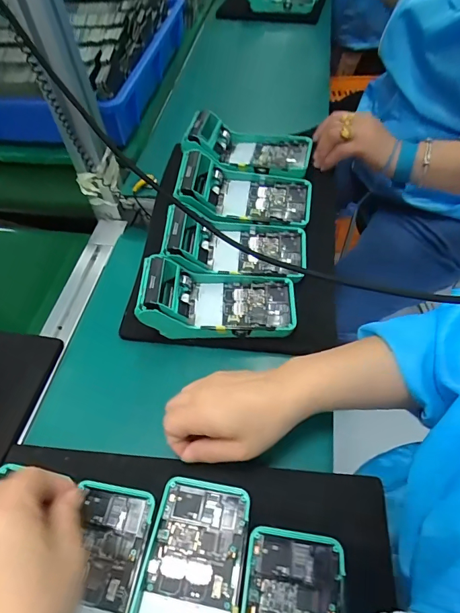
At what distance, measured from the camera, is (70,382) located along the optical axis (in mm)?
439

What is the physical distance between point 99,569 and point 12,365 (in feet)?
0.740

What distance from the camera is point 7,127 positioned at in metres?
0.567

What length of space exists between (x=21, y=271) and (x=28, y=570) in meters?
0.498

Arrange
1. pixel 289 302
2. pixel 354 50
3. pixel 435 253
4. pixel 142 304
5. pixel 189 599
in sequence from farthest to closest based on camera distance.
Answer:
1. pixel 354 50
2. pixel 435 253
3. pixel 289 302
4. pixel 142 304
5. pixel 189 599

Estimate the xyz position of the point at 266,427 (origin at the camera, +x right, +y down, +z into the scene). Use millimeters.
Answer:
(30, 100, 315)

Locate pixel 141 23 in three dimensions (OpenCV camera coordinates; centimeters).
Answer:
(-13.0, -41.6, 56.6)

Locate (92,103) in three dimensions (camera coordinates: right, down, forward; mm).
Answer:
(-157, -232, 440)

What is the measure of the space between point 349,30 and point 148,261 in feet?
2.499

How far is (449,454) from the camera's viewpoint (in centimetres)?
25.3

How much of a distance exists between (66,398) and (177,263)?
197mm

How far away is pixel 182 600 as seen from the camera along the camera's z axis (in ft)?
0.941

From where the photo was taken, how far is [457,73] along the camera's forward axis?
501 millimetres

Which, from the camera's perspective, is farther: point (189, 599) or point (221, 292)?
point (221, 292)

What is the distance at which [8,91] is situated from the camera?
523 millimetres

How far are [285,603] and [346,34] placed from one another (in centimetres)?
100.5

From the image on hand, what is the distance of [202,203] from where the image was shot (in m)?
0.468

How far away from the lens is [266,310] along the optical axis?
0.435m

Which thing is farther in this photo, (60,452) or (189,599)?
(60,452)

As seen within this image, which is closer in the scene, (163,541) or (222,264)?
(163,541)

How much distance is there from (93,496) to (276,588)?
16.5 cm

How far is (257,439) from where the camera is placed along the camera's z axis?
316mm

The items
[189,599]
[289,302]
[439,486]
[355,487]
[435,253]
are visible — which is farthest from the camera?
[435,253]
